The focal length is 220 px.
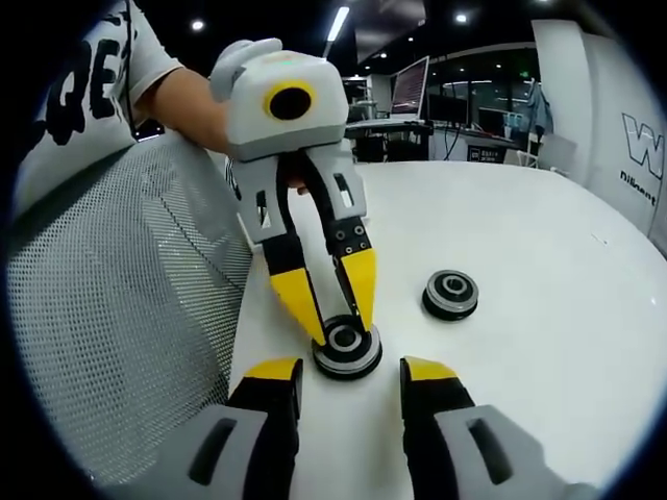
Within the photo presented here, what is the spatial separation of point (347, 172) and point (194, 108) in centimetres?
22.9

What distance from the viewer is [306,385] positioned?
11.8 centimetres

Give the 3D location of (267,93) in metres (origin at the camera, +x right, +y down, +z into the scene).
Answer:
(-0.039, -0.084, 0.086)

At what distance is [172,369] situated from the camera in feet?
0.36

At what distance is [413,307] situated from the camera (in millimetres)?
161

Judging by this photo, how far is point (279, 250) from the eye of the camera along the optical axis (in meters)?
0.12

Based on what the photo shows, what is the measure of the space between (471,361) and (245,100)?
20.6 cm

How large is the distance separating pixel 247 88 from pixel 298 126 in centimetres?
4.0

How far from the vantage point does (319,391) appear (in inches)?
4.51

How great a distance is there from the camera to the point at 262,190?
0.420ft

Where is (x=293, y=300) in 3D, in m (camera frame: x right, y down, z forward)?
(-0.027, 0.024, 0.115)

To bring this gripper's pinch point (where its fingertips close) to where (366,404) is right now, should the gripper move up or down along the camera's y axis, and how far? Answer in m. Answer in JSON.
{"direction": "down", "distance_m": 0.024}

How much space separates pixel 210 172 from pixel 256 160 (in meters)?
0.16

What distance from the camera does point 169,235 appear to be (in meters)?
0.15

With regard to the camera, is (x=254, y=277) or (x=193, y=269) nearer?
(x=193, y=269)

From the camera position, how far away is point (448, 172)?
0.47 m

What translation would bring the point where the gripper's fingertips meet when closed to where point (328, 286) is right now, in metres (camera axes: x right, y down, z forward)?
(-0.016, -0.034, 0.066)

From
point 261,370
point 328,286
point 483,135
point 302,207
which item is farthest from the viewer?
point 483,135

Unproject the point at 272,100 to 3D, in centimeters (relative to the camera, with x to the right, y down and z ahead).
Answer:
(-3.7, -8.1, 9.0)

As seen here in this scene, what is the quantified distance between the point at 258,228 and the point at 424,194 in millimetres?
310

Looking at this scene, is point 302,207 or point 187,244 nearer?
point 187,244

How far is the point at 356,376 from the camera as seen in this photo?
11.3cm

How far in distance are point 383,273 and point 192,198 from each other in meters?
0.21

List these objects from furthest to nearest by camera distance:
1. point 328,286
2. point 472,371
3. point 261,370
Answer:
point 328,286, point 472,371, point 261,370

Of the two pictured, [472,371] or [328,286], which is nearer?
[472,371]

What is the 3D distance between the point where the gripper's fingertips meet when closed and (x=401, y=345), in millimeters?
37

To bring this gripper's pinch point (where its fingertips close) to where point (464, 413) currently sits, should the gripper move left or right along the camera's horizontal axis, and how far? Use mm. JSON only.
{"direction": "right", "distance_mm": 34}
